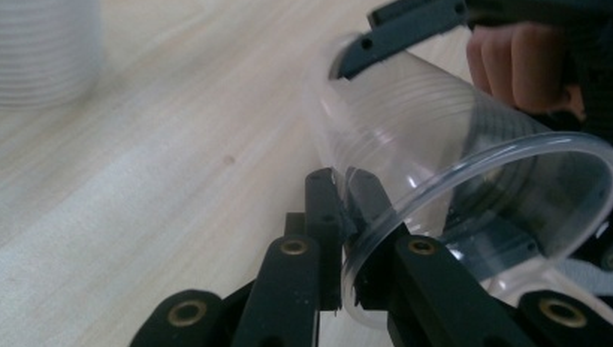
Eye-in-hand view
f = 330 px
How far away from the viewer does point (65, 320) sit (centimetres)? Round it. roughly 12 cm
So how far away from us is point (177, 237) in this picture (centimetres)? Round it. roughly 15 cm
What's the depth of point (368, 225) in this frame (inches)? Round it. roughly 3 in
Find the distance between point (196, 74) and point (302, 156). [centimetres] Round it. roughly 8 cm
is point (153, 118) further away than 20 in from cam no
